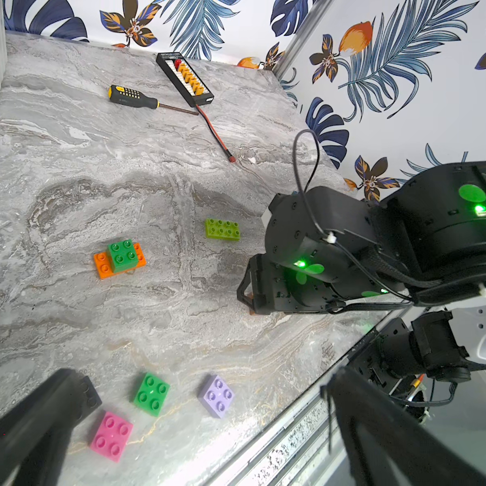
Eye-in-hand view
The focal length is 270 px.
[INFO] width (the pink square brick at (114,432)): 3.2 cm
